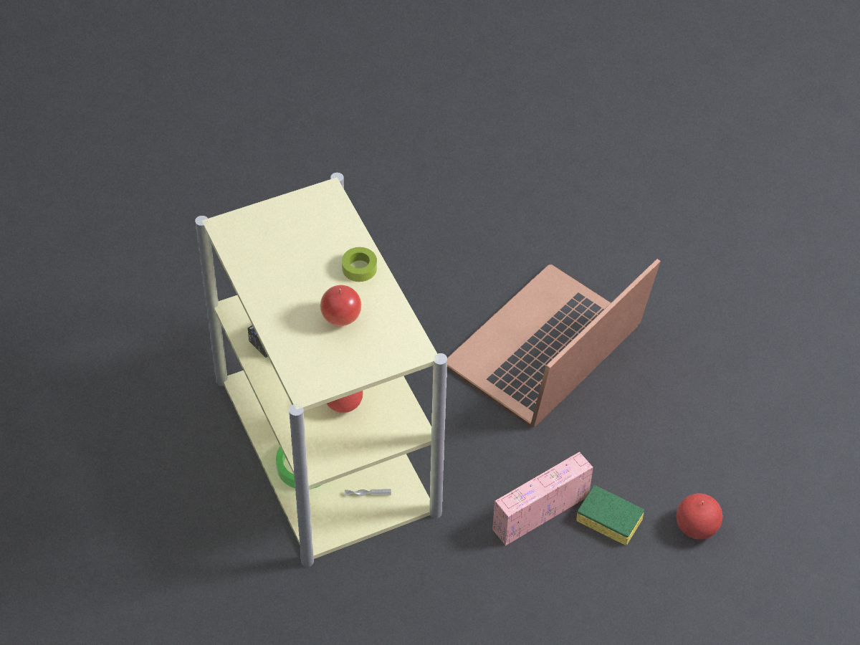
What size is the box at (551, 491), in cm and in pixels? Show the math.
Real size ≈ 19.2 cm
Edge pixels: (492, 527), (592, 468)
Apparent size = √((592 − 492)² + (527 − 468)²) = 116 px
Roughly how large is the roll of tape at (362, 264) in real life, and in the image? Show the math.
Real size ≈ 5.3 cm
Edge pixels: (342, 264), (376, 264)
Apparent size = 376 − 342 = 34 px
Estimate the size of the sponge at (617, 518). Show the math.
Real size ≈ 9.9 cm
Edge pixels: (583, 501), (636, 528)
Apparent size = √((636 − 583)² + (528 − 501)²) = 59 px
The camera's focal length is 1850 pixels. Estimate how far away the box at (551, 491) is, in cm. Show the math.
Distance = focal length × real size ÷ apparent size = 1850 × 19.2 ÷ 116 = 306.2 cm
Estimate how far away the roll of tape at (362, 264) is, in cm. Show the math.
Distance = focal length × real size ÷ apparent size = 1850 × 5.3 ÷ 34 = 288.4 cm
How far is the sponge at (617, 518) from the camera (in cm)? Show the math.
Distance = focal length × real size ÷ apparent size = 1850 × 9.9 ÷ 59 = 310.4 cm
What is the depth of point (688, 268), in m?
3.450
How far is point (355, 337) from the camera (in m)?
2.797
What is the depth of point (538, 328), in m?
3.342
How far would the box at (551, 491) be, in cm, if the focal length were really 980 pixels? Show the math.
Distance = focal length × real size ÷ apparent size = 980 × 19.2 ÷ 116 = 162.2 cm
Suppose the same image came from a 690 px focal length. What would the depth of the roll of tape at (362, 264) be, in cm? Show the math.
Distance = focal length × real size ÷ apparent size = 690 × 5.3 ÷ 34 = 107.6 cm
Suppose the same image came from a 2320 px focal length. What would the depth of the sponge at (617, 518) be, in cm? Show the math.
Distance = focal length × real size ÷ apparent size = 2320 × 9.9 ÷ 59 = 389.3 cm
